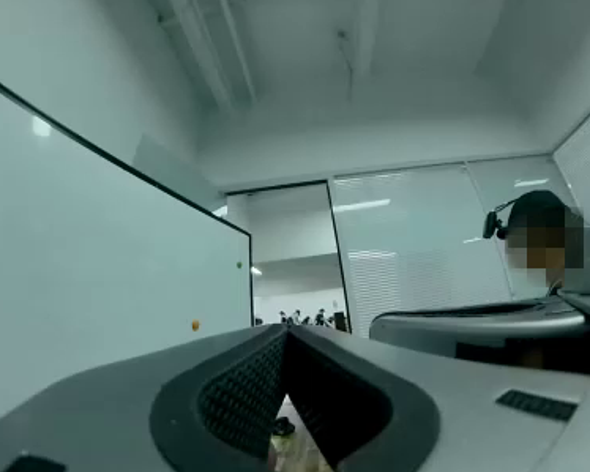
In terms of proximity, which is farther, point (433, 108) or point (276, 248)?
point (276, 248)

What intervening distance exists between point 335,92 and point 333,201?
4.110ft

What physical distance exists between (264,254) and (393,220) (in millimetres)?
2290

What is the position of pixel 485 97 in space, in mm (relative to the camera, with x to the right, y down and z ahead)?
(2212, -1525, 2057)

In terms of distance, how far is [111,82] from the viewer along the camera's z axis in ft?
3.072

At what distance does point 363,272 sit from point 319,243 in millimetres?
1990

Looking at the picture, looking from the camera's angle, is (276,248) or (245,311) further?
(276,248)

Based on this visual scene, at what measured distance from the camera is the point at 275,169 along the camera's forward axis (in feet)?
6.435

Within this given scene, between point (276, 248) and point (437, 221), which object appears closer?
point (437, 221)

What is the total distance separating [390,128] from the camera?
2016 millimetres

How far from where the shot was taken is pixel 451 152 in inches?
75.14

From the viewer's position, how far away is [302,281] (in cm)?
382.1

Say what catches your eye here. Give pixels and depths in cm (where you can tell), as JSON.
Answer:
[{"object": "orange magnet", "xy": [194, 322], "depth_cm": 70.6}, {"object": "board", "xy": [13, 281]}]

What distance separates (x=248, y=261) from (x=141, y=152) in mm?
874

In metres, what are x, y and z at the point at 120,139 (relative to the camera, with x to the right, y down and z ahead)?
(-0.971, -0.519, 1.067)

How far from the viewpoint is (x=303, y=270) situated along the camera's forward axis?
3.849m

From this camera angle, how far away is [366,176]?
1864 mm

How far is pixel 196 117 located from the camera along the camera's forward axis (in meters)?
2.022
